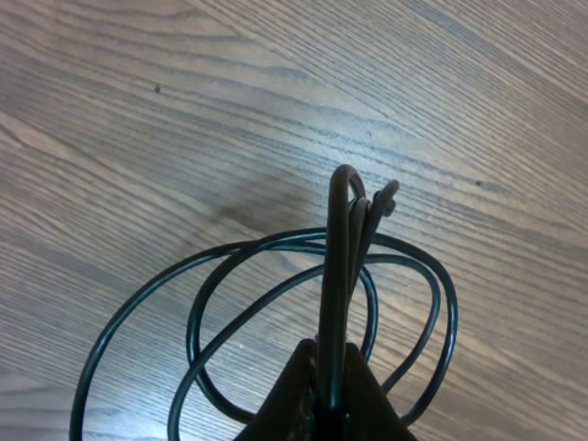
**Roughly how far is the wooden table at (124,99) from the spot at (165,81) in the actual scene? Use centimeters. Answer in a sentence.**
A string stretched from the wooden table at (124,99) to the spot at (165,81) would measure 3.1 centimeters.

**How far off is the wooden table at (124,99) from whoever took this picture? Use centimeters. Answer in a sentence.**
Looking through the camera, the wooden table at (124,99) is about 28.5 centimeters away.

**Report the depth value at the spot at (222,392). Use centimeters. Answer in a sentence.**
The spot at (222,392) lies at roughly 31.0 centimeters from the camera.

